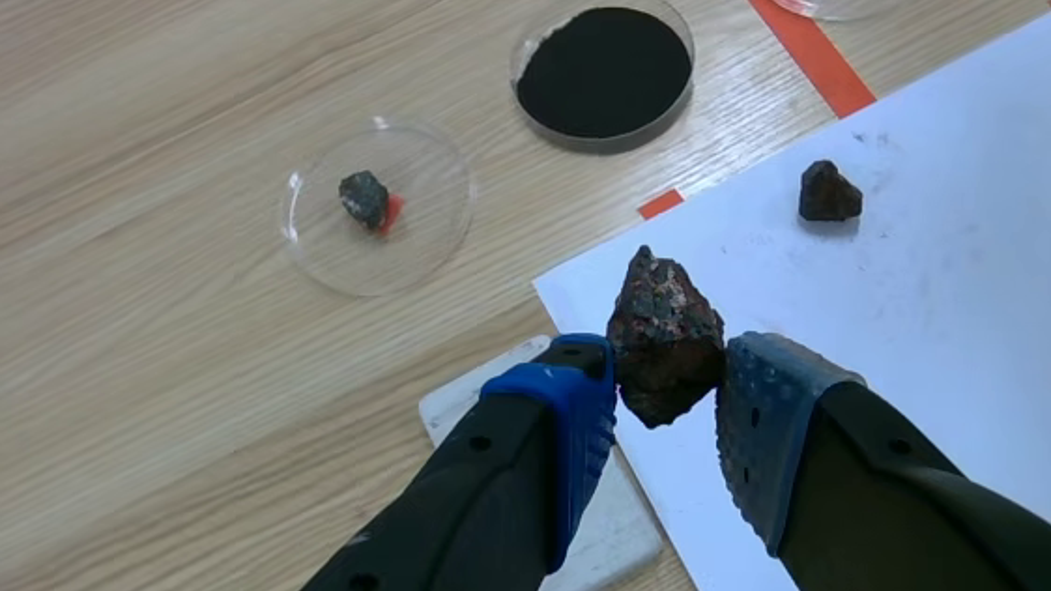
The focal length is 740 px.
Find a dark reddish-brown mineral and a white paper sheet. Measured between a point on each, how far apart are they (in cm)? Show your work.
Dark reddish-brown mineral: pixel (829, 199), depth ≈ 30.2 cm
White paper sheet: pixel (1007, 292), depth ≈ 29.7 cm
Offset in the image plane ≈ 8.1 cm
Depth offset = 30.2 − 29.7 = 0.5 cm
Distance = √(offset in the image plane² + depth offset²) = √(8.1² + 0.5²) = 8.1 cm
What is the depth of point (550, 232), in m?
0.326
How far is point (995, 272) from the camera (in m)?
0.300
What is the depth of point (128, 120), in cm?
37.1
